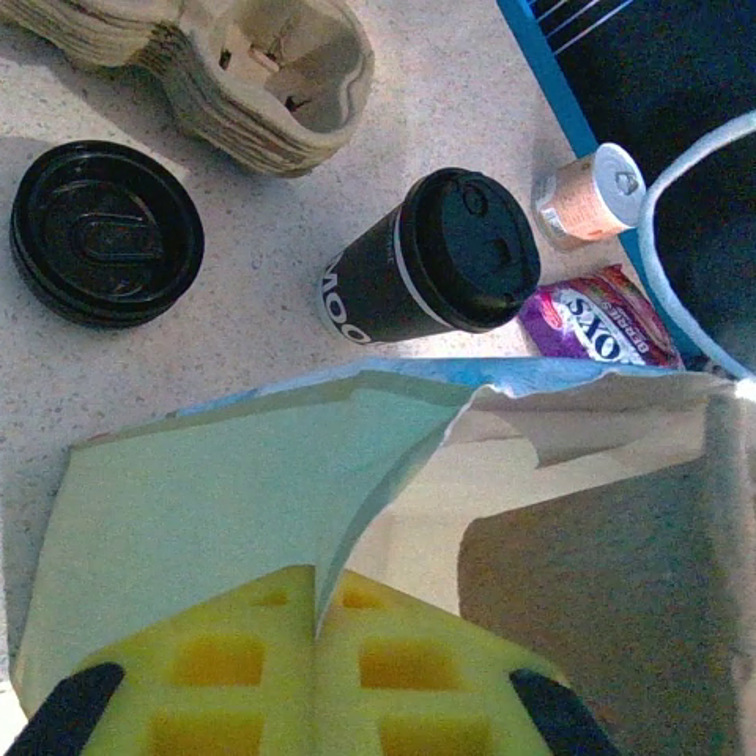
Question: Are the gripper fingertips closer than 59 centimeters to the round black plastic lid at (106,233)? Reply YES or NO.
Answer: YES

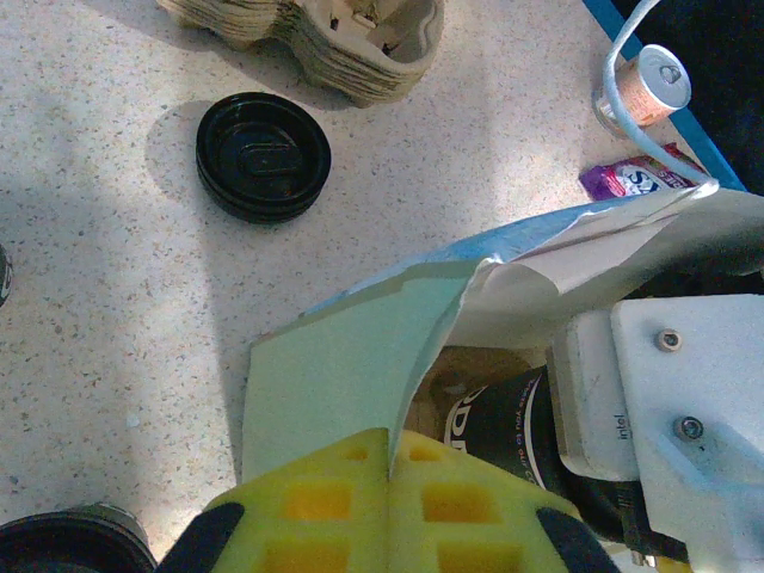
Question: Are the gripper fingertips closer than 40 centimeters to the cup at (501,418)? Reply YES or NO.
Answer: YES

